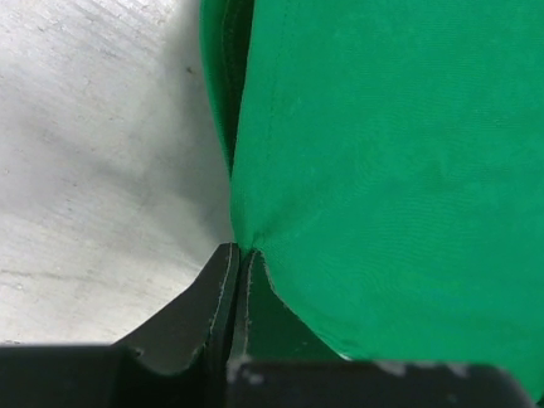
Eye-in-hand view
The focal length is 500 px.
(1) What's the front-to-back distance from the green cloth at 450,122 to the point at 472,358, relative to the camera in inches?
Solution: about 4.7 inches
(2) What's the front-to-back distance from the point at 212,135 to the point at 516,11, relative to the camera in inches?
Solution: about 2.3 inches
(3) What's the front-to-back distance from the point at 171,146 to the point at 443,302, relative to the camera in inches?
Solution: about 5.9 inches
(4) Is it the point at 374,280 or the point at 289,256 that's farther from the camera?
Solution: the point at 374,280
